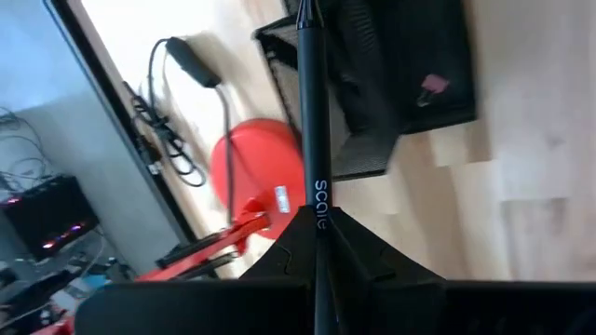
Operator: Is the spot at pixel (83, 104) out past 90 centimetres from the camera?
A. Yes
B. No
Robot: A. Yes
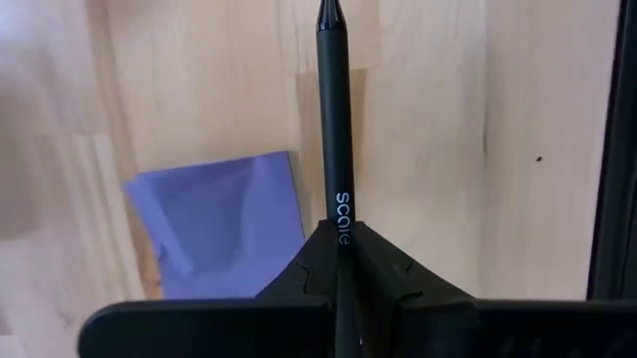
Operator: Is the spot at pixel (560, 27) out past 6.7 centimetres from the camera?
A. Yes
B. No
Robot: A. Yes
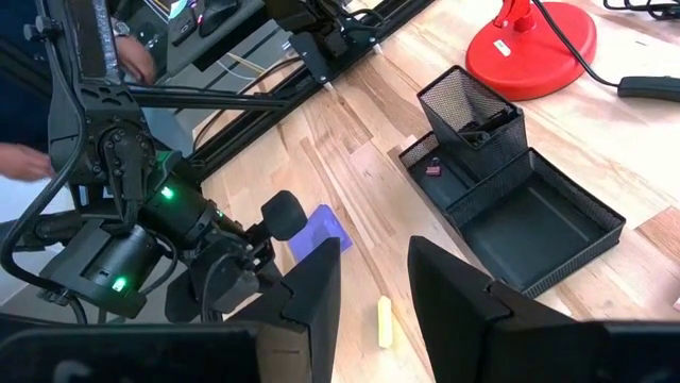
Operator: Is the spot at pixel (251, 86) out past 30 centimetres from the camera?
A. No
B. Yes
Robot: B. Yes
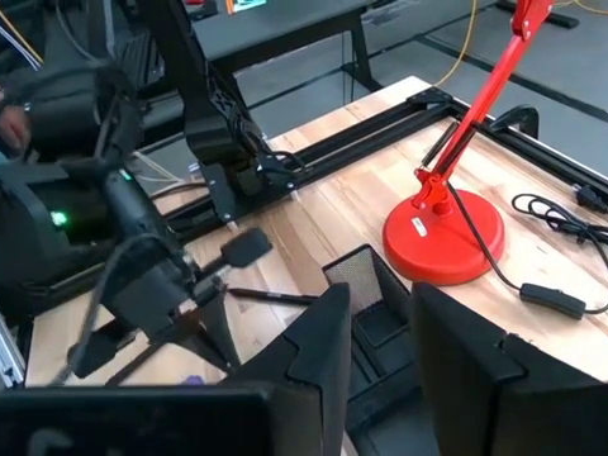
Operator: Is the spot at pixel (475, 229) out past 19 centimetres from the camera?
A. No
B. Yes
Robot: B. Yes
